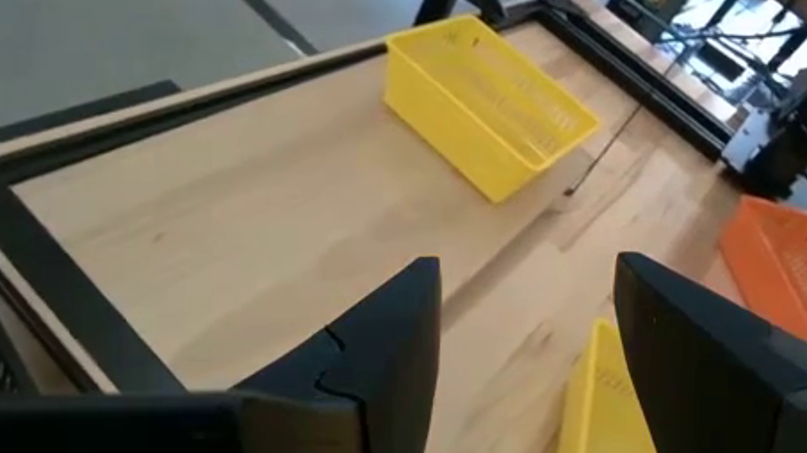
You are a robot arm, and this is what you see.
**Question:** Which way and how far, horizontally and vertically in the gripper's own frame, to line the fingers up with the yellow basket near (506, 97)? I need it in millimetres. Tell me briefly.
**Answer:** Go 18 millimetres to the right and 53 millimetres down.

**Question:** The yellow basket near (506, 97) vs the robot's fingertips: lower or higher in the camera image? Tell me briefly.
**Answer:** In the camera image, the yellow basket near (506, 97) appears higher than the robot's fingertips.

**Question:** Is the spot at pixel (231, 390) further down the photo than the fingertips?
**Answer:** Yes.

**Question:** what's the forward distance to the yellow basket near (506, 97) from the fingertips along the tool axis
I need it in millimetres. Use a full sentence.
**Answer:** Counting only the direction the gripper points, the yellow basket near (506, 97) is ahead of the jaw tips by 427 millimetres.

